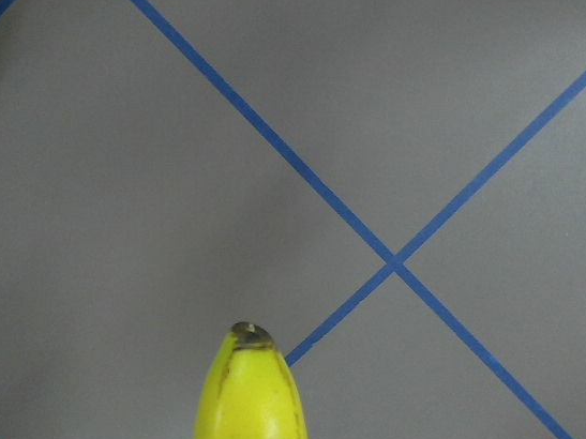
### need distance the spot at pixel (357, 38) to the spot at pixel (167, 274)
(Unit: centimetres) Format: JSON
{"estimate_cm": 26.6}

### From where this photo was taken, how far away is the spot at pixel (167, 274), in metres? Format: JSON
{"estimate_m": 0.449}

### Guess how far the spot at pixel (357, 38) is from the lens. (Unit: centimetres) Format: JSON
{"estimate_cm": 42.9}

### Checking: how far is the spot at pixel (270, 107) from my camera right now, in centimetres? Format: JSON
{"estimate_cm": 43.5}

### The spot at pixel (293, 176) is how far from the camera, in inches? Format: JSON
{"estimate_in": 17.3}

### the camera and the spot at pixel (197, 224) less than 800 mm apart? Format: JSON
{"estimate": true}

